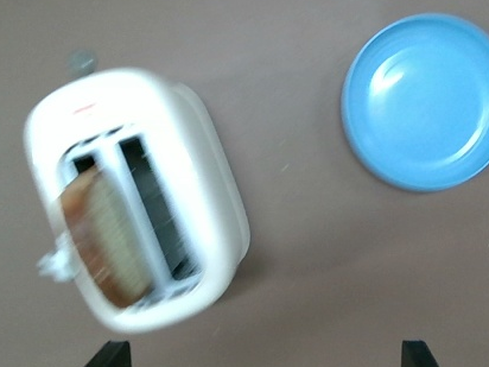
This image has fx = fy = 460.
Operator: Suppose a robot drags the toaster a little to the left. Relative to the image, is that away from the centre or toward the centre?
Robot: Away from the centre.
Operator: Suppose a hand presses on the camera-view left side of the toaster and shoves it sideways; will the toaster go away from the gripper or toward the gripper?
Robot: Toward the gripper.
